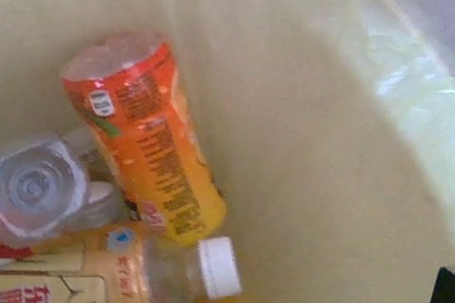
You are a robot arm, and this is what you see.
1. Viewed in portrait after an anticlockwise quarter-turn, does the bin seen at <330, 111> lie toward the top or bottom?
top
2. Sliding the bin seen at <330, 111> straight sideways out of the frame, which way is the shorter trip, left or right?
right
